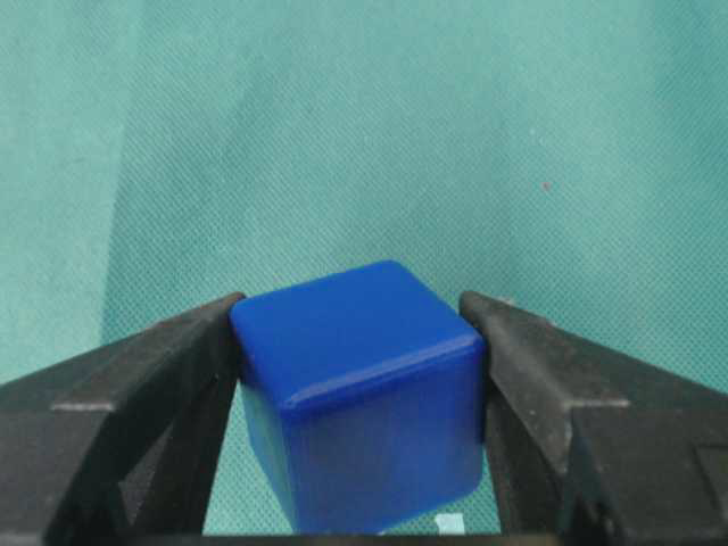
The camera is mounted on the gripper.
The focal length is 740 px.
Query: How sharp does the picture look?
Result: Slightly soft and a bit grainy
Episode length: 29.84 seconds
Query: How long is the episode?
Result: 29.84 seconds
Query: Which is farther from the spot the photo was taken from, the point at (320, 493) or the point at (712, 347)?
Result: the point at (712, 347)
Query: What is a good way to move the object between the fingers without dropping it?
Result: Keep a steady, even grip on both sides and move it slowly.
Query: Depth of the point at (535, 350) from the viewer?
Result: 112 millimeters
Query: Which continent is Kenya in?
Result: Africa
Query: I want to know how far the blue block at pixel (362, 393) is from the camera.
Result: 116 millimeters
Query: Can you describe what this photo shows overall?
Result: A blue block with rounded edges sits between two dark gripper fingers near the bottom of the view. Behind it is a teal, fabric-like surface that is mostly empty.
